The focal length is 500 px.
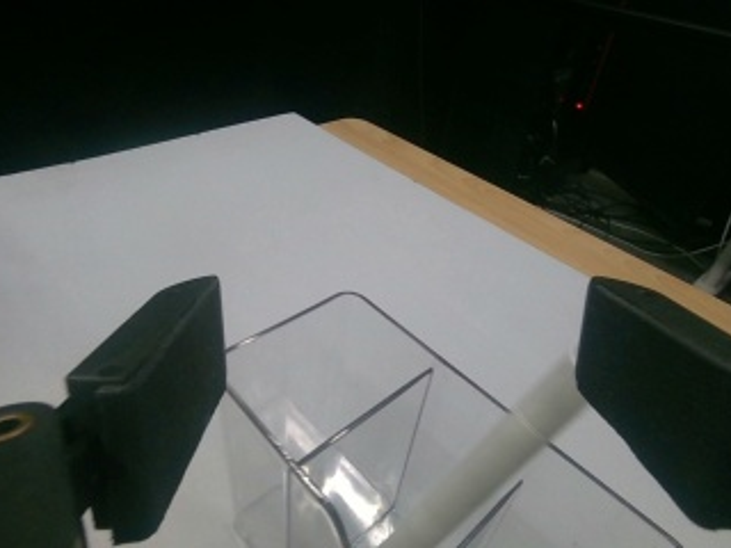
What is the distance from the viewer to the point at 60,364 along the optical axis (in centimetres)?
26.8

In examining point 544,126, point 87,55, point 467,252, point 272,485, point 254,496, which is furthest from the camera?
point 544,126

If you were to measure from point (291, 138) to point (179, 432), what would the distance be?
0.50 m

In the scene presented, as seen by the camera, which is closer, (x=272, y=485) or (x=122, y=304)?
(x=272, y=485)

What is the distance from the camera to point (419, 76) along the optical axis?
1.39 metres

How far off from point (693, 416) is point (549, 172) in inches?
81.83

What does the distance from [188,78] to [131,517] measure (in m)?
0.65

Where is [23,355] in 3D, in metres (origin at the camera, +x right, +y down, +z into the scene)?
(-0.191, 0.045, 0.269)

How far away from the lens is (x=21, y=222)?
36.4 centimetres

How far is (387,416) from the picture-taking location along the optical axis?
0.523ft

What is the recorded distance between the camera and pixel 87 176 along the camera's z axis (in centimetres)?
42.8

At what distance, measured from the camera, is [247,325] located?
310 mm

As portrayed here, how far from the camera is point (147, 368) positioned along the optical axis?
0.210ft

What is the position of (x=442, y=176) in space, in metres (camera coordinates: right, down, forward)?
(0.083, -0.106, 0.545)

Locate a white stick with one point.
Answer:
(487, 457)

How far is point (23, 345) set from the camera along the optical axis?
10.78 inches

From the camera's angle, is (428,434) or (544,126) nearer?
(428,434)

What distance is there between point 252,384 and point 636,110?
2004 millimetres
